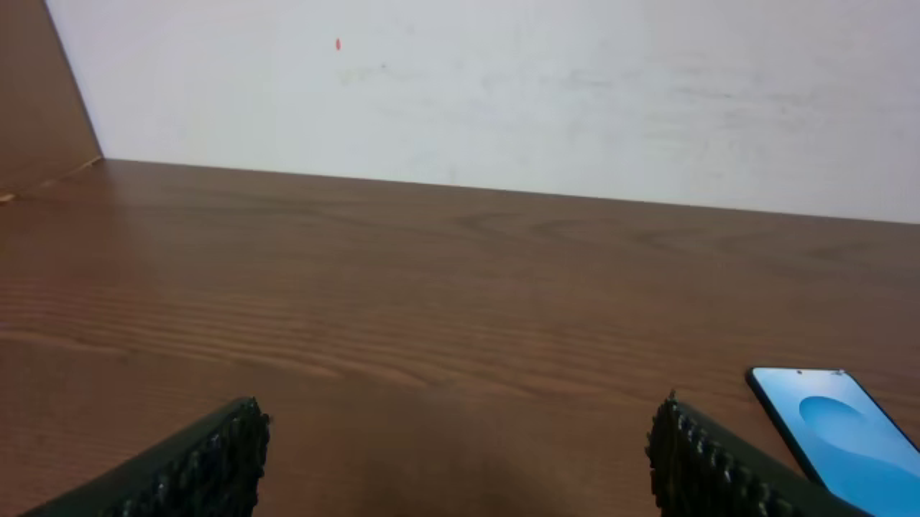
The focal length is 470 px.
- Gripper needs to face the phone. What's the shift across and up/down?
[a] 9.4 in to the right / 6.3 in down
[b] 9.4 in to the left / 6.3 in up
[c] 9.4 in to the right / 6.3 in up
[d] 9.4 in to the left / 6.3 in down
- [a]
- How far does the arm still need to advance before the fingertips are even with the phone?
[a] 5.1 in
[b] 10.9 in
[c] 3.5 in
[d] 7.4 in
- [a]
